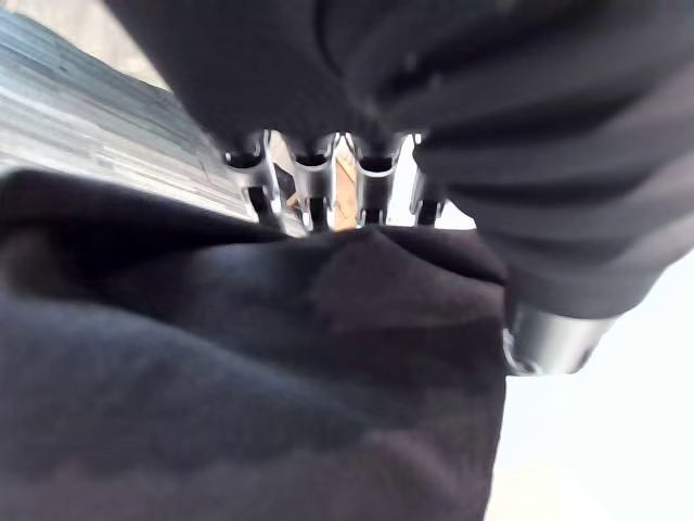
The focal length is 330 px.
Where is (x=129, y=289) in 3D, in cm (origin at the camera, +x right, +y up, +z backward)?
(-6.6, -0.5, -9.6)

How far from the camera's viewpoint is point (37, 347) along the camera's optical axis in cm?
7.4

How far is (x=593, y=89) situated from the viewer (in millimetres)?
42

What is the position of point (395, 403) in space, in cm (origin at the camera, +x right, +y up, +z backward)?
(1.0, -3.4, -8.5)

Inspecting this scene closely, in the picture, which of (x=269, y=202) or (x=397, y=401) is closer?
(x=397, y=401)

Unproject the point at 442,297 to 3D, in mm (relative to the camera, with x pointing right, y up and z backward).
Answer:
(26, -8, -101)

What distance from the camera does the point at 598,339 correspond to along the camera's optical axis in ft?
0.251

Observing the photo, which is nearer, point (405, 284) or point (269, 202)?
point (405, 284)

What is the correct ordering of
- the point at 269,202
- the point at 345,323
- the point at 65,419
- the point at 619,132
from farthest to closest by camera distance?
the point at 269,202 > the point at 345,323 > the point at 65,419 > the point at 619,132

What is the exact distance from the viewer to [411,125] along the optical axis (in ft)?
0.204

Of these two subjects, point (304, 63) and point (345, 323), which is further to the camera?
point (345, 323)

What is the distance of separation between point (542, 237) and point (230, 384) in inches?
2.91

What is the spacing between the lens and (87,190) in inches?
3.63

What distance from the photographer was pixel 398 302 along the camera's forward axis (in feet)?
0.329

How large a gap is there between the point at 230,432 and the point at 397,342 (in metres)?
0.048

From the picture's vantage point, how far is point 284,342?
9.1cm

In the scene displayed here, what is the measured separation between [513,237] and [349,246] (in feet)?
0.171

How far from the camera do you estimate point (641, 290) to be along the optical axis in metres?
0.061

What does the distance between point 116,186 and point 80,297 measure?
1.31 inches

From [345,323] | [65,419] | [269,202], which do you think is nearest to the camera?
[65,419]

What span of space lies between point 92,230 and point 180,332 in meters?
0.039

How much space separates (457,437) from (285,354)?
0.161ft

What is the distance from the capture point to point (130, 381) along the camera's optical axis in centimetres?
7.5
